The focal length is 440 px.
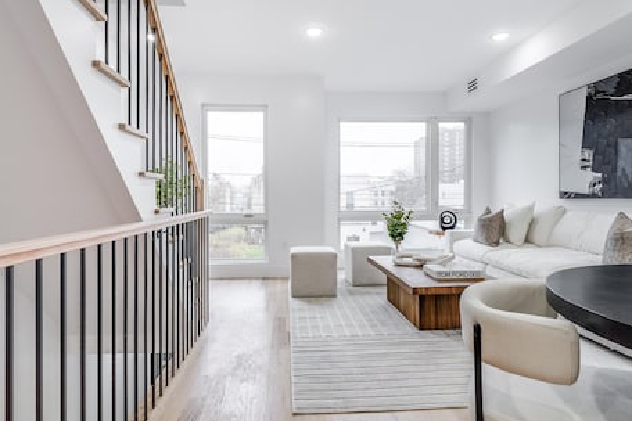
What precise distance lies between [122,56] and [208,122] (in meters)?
1.35

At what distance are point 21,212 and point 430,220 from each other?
17.0 feet

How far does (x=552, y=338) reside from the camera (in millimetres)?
912

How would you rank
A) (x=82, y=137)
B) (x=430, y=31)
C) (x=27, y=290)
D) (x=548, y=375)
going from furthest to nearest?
(x=430, y=31)
(x=27, y=290)
(x=82, y=137)
(x=548, y=375)

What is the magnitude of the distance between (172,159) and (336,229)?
11.8 ft

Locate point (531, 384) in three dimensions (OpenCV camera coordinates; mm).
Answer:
(592, 478, 1239)

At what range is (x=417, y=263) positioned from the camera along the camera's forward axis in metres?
3.68

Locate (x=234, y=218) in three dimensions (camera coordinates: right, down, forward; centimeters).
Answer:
(-101, 9, 540)

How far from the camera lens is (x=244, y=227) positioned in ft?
17.8

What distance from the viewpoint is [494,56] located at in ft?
15.0

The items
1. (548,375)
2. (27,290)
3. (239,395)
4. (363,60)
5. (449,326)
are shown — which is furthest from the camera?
(363,60)

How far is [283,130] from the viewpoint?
5278mm

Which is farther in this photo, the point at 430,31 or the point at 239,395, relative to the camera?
the point at 430,31

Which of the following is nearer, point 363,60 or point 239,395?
point 239,395

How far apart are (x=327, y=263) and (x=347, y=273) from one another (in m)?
0.71

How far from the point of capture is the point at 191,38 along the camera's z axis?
3.96 m

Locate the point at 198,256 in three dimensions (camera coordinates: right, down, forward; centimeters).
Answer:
(-83, 33, 311)

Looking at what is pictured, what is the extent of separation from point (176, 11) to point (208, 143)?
6.90ft

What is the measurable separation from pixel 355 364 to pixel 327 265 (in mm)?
1650

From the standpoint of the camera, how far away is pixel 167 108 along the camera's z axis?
8.02ft

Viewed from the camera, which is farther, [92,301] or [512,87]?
[512,87]

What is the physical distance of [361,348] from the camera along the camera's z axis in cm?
282

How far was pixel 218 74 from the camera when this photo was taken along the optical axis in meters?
5.19
